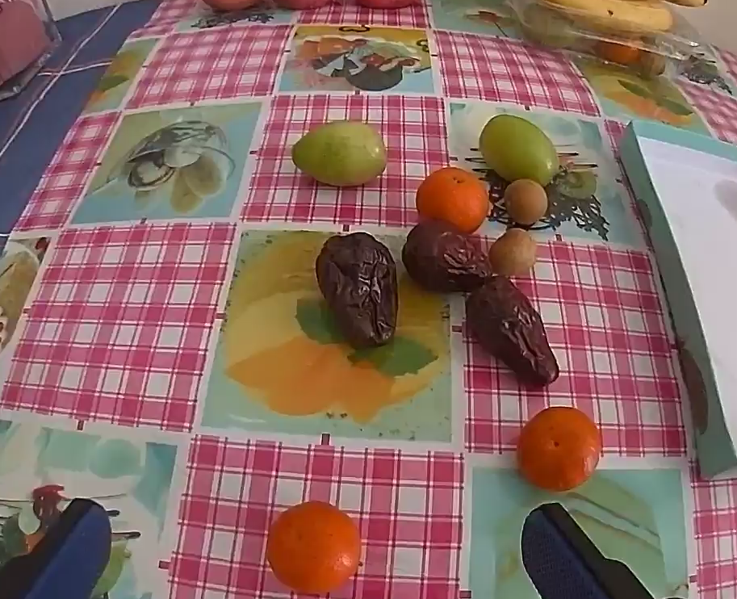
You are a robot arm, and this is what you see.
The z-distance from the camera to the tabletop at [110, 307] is 24.3 cm.
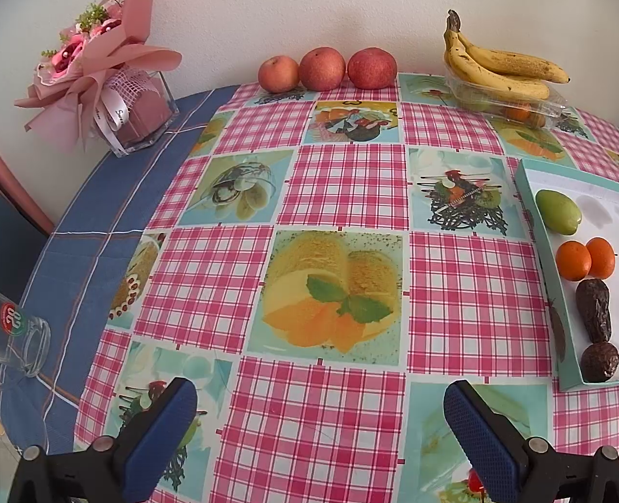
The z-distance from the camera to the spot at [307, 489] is 14.5 cm.
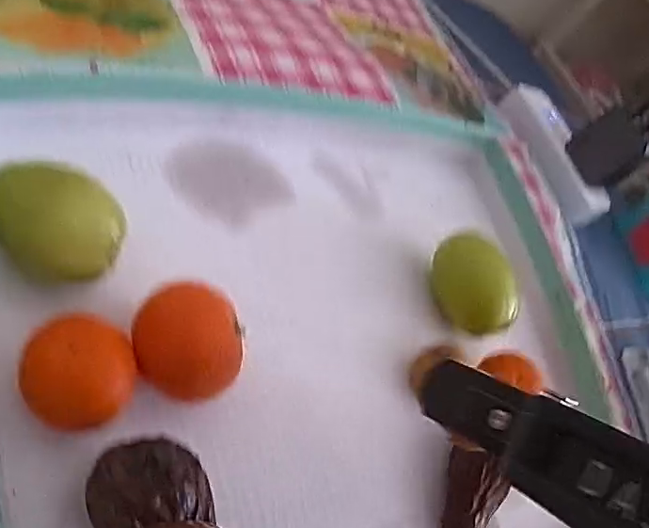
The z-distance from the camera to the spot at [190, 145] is 24.7 cm.
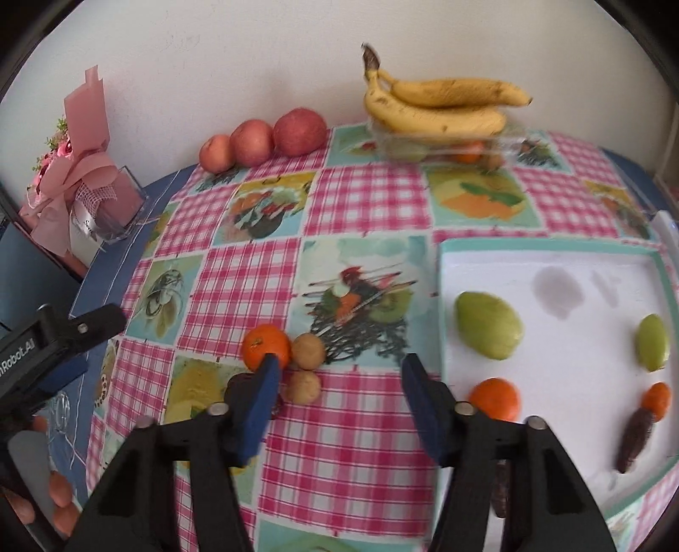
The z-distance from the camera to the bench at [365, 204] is 24.9 cm.
